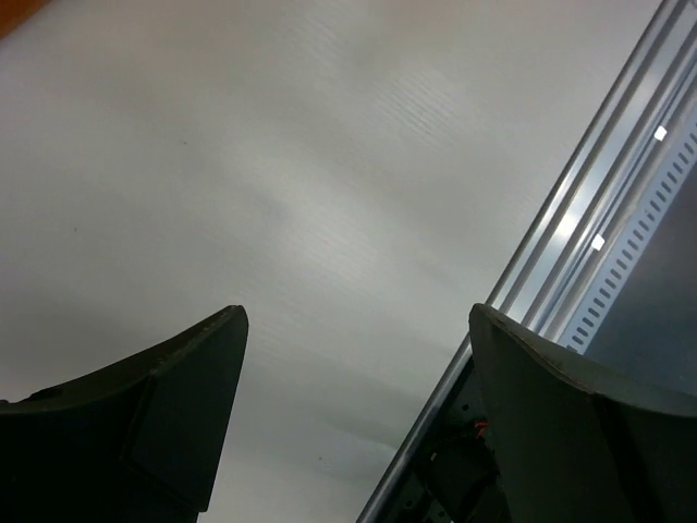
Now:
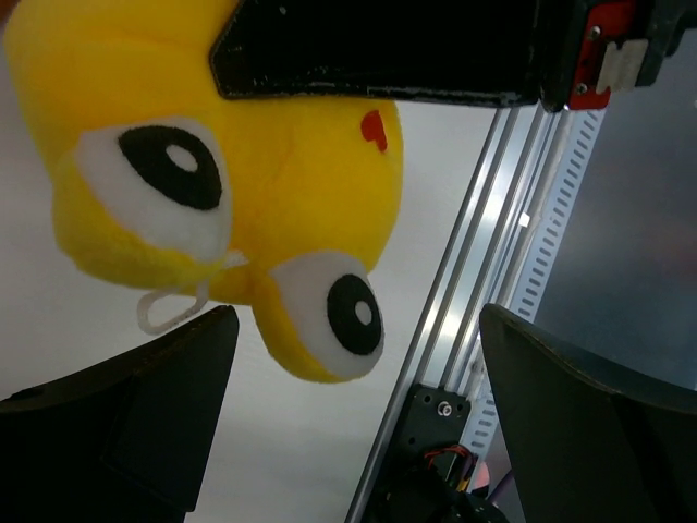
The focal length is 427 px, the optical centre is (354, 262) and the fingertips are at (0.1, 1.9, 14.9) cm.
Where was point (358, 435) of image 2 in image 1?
[413, 391]
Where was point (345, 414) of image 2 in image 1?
[405, 367]
